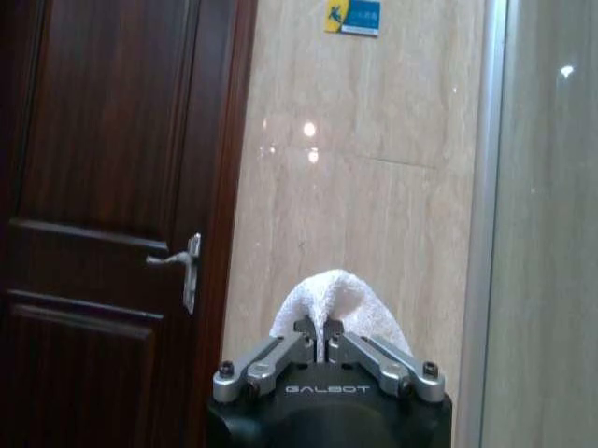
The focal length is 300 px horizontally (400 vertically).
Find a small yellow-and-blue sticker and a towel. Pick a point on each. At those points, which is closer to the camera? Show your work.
Small yellow-and-blue sticker: at (341, 19), depth ≈ 66.4 cm
Towel: at (334, 294), depth ≈ 22.9 cm
Depths: 22.9 < 66.4
Closer to the camera: towel
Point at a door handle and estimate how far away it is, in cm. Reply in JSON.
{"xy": [190, 257], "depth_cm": 75.4}
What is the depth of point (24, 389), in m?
0.76
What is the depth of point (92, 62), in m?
0.80
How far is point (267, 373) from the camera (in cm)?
13.1
